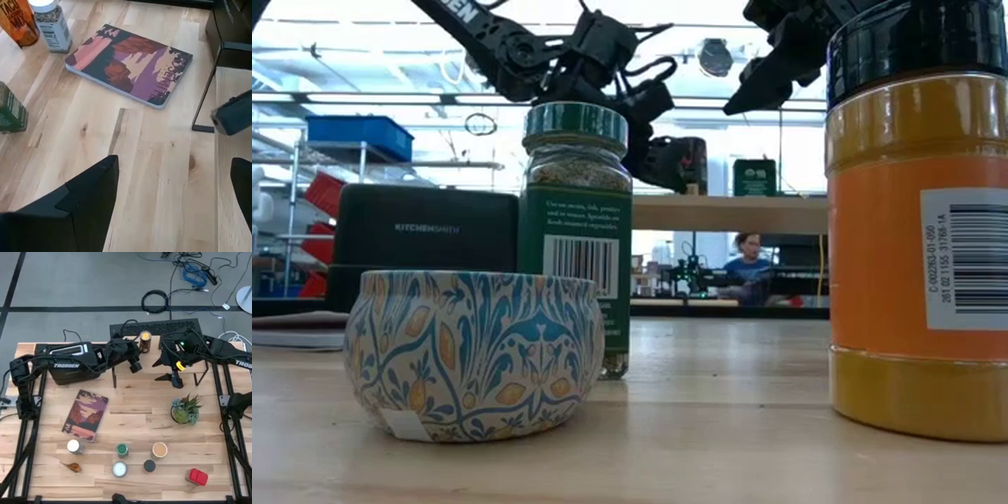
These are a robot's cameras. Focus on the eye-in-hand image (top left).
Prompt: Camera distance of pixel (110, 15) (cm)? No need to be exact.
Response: 55 cm

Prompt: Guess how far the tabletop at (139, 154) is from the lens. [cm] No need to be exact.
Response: 37 cm

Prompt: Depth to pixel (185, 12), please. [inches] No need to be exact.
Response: 21 in

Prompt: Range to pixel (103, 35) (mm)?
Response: 506 mm

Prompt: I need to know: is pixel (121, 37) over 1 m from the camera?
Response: no

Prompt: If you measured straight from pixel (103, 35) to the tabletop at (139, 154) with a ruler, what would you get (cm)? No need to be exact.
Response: 29 cm

